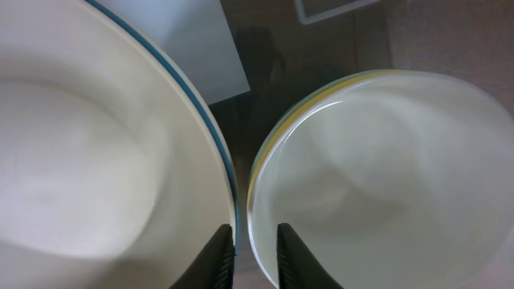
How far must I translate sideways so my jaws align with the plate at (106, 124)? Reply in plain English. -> Maybe 77mm left.
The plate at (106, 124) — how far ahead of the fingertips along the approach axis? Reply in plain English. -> The plate at (106, 124): 53mm.
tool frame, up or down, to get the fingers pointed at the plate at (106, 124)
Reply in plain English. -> Move the gripper up.
